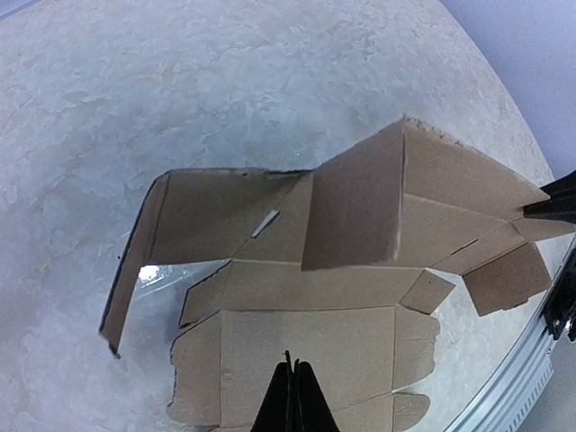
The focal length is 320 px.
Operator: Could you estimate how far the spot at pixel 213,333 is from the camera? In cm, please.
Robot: Around 21.7 cm.
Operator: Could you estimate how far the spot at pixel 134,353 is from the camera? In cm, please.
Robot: Around 21.7 cm.
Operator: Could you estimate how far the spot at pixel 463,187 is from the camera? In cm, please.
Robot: Around 12.7 cm.
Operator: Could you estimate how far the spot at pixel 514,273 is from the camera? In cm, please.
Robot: Around 22.8 cm.
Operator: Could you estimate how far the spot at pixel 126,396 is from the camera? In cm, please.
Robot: Around 20.5 cm.
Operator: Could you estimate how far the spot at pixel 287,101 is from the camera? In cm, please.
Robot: Around 31.5 cm.
